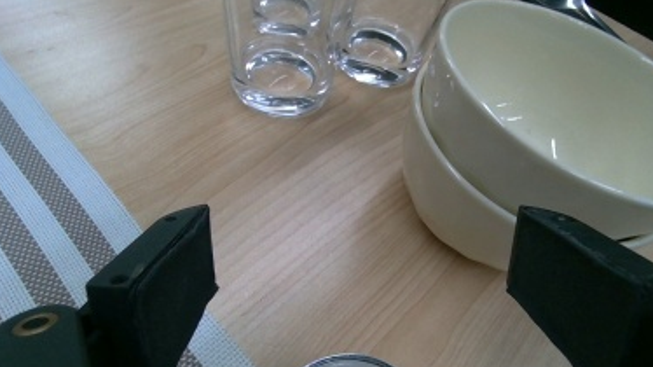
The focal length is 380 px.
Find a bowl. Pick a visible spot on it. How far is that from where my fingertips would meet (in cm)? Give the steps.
Where the fingertips would meet: at (362, 225), depth: about 11.2 cm
Bowl: at (474, 226), depth: about 15.1 cm
Forward = object depth - fingertip depth = 15.1 - 11.2 = 3.9 cm
Right of the fingertips: about 4.8 cm
Down from the fingertips: about 0.3 cm
Total distance = sqrt(forward^2 + right^2 + down^2) = sqrt(3.9^2 + 4.8^2 + 0.3^2) = 6.2 cm
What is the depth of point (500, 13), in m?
0.178
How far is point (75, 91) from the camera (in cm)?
21.6
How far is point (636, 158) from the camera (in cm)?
17.5
